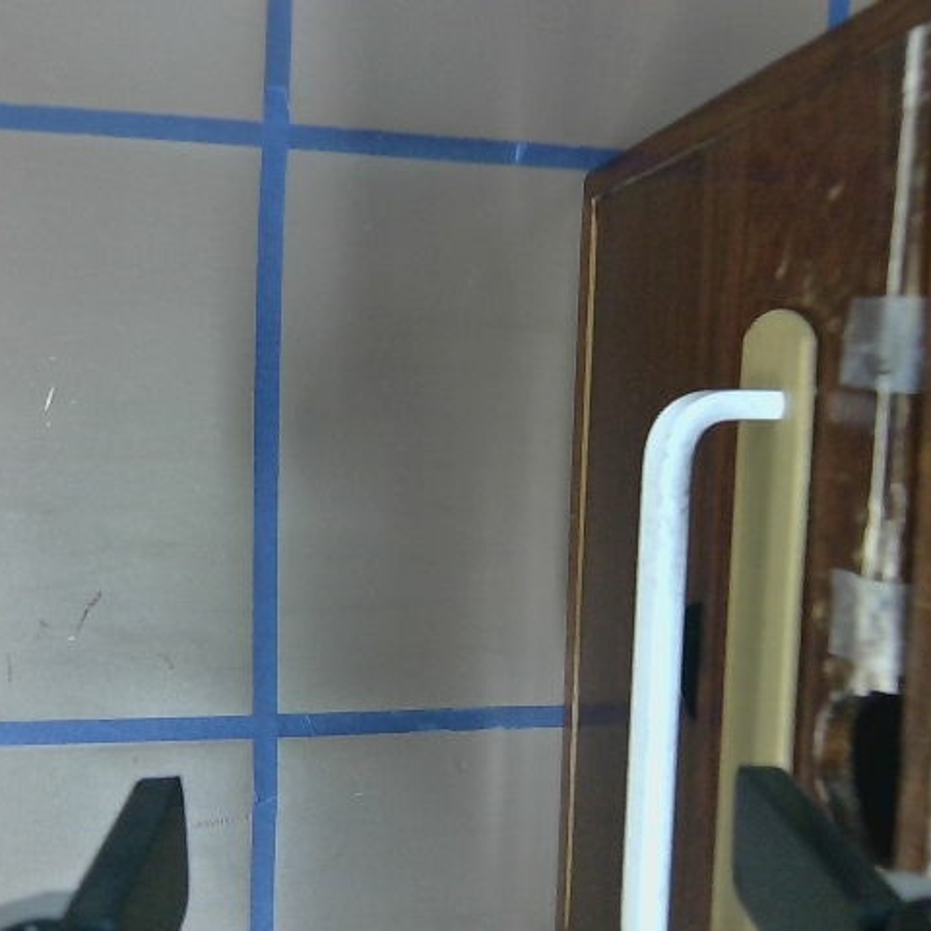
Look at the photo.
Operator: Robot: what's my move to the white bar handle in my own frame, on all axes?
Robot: Right by 0.062m / up by 0.063m / forward by 0.073m.
